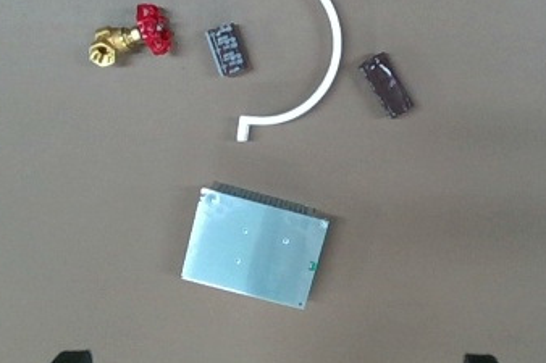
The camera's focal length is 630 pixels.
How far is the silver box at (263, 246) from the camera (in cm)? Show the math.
True span ≈ 13.0 cm
Edges: (192, 228), (317, 261)
Span in the image = √((317 - 192)² + (261 - 228)²) = 129 px
Distance = focal length × true span / span in the image = 630 × 13.0 / 129 = 63.5 cm
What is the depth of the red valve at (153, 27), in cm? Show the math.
True span ≈ 5.0 cm
Edges: (145, 4), (163, 54)
Span in the image = √((163 - 145)² + (54 - 4)²) = 53 px
Distance = focal length × true span / span in the image = 630 × 5.0 / 53 = 59.4 cm
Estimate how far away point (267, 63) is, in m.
0.634
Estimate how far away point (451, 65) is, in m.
0.632
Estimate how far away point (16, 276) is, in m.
0.677
